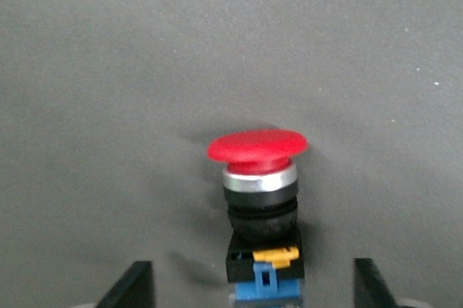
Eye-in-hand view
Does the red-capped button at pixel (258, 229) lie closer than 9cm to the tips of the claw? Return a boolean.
true
